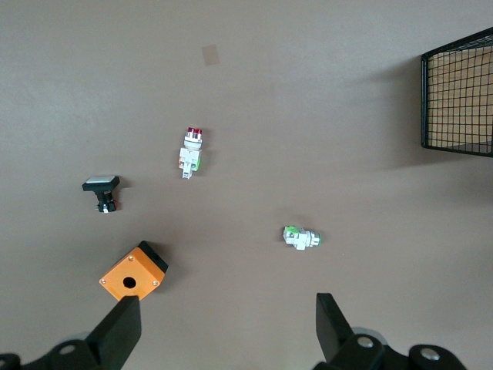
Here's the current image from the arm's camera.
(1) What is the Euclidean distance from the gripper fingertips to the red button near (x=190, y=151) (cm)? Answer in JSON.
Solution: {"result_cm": 35.4}
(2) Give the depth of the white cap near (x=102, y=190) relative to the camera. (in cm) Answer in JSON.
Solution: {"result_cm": 48.9}
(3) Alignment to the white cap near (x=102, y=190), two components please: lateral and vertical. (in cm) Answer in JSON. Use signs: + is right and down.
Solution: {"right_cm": -23.2, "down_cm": -3.0}
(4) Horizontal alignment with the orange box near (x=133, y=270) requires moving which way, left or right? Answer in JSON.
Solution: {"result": "left"}
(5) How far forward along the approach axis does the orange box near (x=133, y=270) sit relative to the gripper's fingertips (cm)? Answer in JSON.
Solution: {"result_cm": 31.5}
